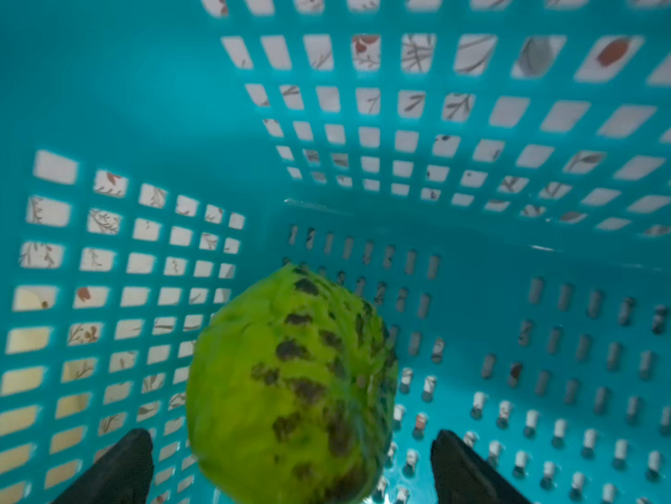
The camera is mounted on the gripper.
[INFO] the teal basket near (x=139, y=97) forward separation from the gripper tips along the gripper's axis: 3.5 centimetres
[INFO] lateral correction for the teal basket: Left
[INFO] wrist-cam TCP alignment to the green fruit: 0.1 centimetres to the right, 2.9 centimetres up
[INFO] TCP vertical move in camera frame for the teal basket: Up
